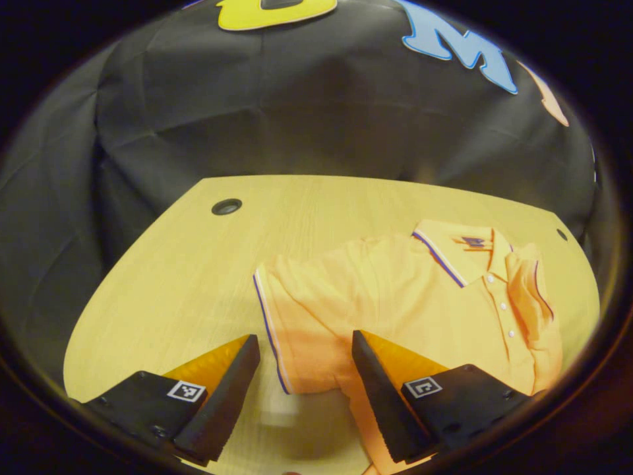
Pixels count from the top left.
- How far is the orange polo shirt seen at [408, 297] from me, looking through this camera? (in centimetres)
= 20
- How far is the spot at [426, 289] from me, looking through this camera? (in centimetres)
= 20
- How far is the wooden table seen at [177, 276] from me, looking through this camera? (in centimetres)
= 22
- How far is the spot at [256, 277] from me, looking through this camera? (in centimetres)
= 22
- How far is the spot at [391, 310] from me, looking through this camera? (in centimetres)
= 18
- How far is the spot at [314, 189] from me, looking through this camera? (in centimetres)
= 43
